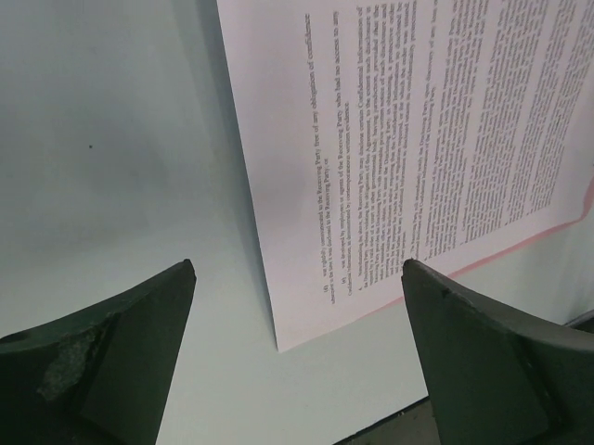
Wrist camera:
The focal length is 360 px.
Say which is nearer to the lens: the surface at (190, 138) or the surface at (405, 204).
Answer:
surface at (190, 138)
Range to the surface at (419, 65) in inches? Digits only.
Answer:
8.1
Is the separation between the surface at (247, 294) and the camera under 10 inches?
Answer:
Yes
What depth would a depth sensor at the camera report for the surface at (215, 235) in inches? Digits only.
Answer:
7.3
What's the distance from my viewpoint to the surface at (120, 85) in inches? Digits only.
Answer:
5.6
